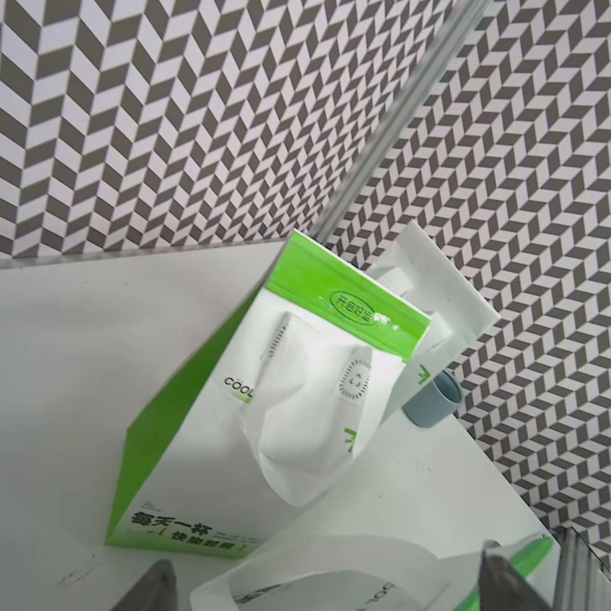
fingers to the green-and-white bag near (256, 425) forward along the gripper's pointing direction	13.4 cm.
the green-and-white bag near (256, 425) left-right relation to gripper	Left.
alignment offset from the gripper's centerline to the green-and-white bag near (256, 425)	3.2 cm to the left; 6.7 cm down.
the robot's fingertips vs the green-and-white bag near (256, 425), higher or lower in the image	Lower.
